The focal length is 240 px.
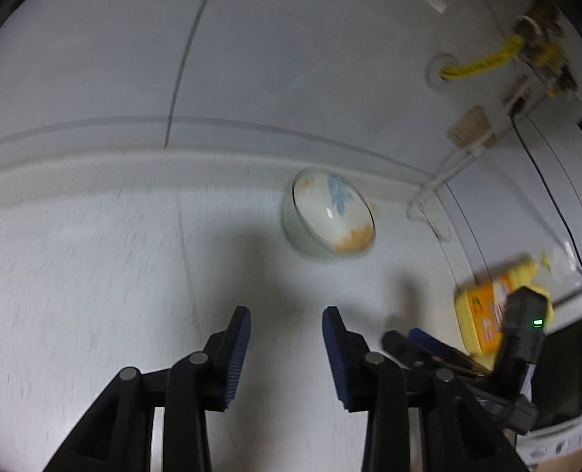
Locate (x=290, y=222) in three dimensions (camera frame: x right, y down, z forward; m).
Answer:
(-0.001, -0.016, 0.273)

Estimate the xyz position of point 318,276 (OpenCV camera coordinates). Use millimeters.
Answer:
(34, 50, 296)

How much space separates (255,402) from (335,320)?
0.16m

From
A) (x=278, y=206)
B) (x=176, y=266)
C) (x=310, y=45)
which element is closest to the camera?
(x=310, y=45)

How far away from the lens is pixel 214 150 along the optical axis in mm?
229

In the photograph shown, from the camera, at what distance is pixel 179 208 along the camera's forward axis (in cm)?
25.2

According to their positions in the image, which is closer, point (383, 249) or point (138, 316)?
point (138, 316)

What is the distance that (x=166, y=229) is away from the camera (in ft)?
0.78

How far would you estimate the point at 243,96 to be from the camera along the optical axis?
0.18m

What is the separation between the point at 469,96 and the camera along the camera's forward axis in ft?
0.77

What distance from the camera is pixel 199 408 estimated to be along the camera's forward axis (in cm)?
5.1

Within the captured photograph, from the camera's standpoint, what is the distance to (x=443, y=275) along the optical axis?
448 millimetres

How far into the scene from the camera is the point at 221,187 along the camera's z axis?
10.67 inches

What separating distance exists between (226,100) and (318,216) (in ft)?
0.63

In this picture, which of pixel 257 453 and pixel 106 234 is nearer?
pixel 257 453

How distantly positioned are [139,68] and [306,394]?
336 mm

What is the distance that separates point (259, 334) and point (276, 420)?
94 mm

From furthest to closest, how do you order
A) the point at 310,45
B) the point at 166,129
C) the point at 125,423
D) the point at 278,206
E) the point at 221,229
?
the point at 278,206, the point at 221,229, the point at 166,129, the point at 310,45, the point at 125,423

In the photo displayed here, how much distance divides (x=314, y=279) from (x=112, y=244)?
235 mm

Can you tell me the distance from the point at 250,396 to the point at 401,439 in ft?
0.65

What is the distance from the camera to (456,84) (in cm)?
21.3

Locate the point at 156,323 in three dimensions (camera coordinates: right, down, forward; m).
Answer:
(-0.125, 0.080, 0.190)
